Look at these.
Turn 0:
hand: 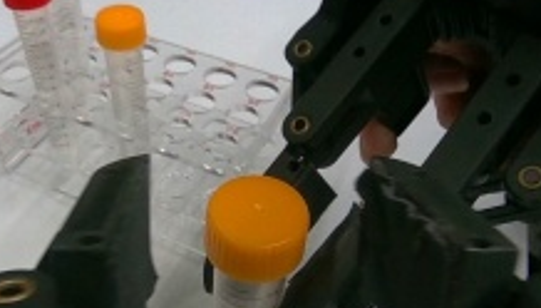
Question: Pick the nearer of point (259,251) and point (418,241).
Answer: point (418,241)

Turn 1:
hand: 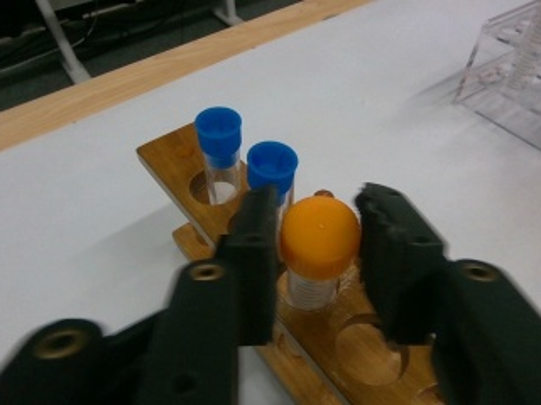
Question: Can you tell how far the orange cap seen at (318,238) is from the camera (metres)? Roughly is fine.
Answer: 0.08

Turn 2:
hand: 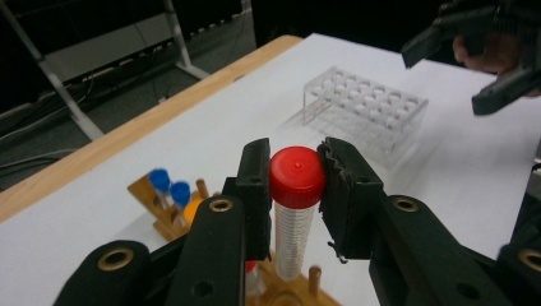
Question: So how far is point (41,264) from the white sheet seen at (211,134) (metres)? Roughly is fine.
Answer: 0.27

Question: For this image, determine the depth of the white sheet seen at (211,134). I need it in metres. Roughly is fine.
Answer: 0.46

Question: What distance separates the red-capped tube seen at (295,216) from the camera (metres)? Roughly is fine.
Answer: 0.10

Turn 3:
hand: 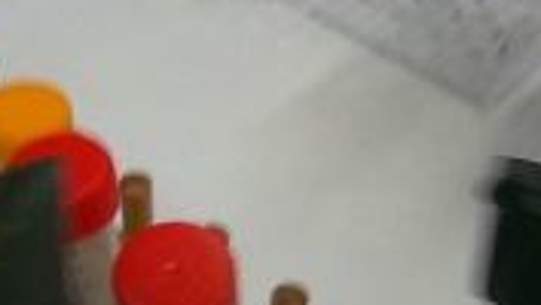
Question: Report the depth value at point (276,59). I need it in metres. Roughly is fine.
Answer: 0.38

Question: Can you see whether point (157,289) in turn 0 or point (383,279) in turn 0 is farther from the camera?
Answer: point (157,289) in turn 0

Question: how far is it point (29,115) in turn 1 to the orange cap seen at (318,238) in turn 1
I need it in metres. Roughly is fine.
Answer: 0.40

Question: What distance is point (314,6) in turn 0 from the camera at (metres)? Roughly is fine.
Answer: 0.49

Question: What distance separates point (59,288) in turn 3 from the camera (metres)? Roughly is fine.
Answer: 0.08

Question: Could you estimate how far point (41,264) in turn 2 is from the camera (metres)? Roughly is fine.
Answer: 0.32

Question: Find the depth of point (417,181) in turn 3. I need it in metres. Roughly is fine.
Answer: 0.32

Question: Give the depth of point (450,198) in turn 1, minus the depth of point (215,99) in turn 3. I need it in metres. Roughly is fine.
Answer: -0.09

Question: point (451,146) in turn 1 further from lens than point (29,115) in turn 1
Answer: Nope

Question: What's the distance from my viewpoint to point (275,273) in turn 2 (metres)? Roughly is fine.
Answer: 0.21

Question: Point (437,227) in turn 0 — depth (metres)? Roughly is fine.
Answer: 0.08

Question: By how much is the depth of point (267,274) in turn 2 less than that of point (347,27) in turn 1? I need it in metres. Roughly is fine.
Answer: 0.22

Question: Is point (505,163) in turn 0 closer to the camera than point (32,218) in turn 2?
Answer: Yep

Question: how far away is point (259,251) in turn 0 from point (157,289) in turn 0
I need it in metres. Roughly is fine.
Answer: 0.18

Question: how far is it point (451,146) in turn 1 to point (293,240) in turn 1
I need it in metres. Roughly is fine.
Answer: 0.26

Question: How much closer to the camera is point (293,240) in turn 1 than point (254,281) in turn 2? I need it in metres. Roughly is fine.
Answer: 0.10

